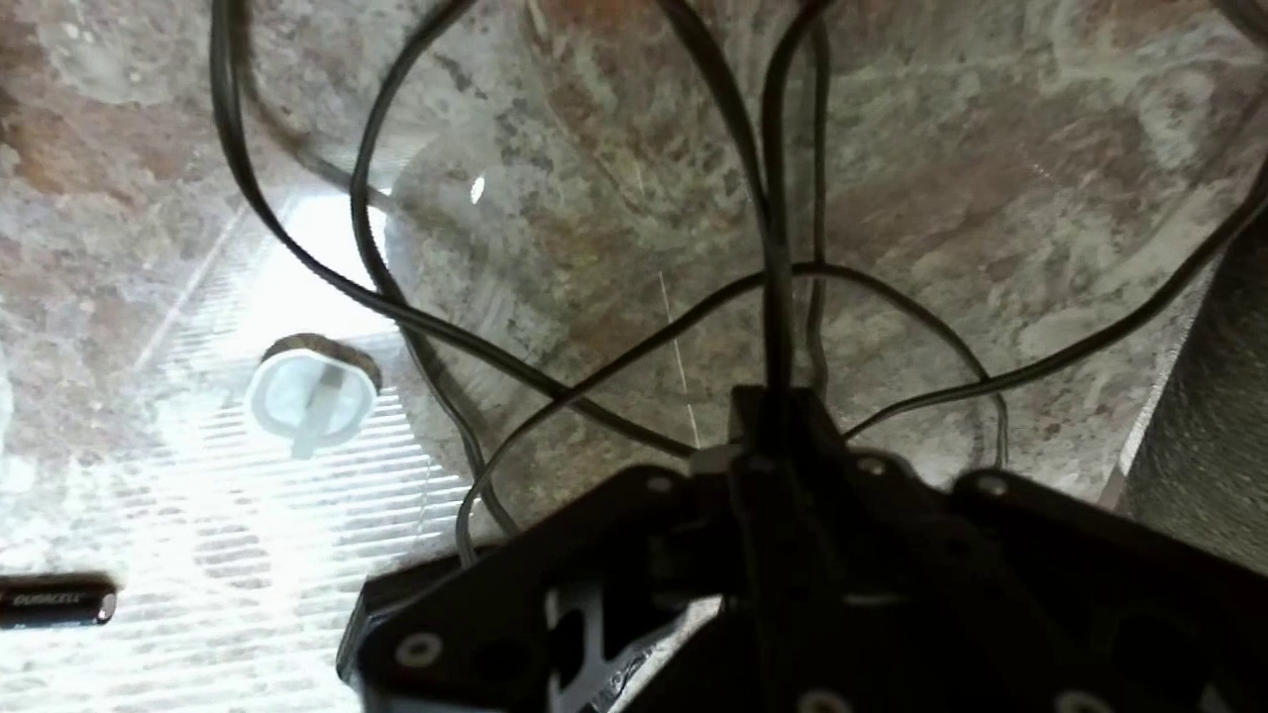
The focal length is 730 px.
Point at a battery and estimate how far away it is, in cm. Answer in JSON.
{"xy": [56, 600], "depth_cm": 26.5}
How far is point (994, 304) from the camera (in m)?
0.234
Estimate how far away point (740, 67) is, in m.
0.179
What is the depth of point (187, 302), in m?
0.203
